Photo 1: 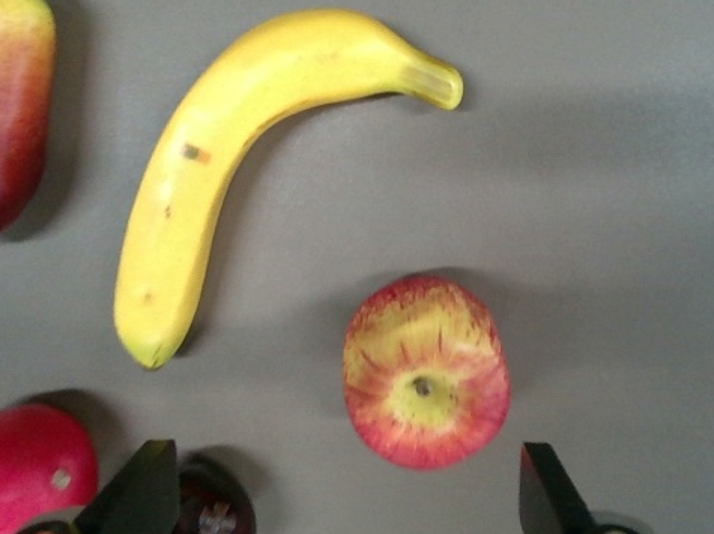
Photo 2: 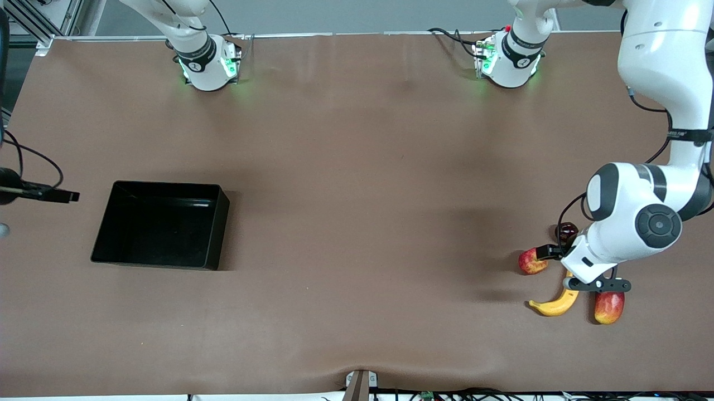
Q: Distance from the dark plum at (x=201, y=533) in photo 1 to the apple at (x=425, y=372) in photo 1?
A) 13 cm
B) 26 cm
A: A
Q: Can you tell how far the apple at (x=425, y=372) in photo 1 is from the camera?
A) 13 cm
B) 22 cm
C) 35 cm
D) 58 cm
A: B
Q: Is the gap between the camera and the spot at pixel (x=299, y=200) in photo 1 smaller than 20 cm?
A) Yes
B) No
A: B
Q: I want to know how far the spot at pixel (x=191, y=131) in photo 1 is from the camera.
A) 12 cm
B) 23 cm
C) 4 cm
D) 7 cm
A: B
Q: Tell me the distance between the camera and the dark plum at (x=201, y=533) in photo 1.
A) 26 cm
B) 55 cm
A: A
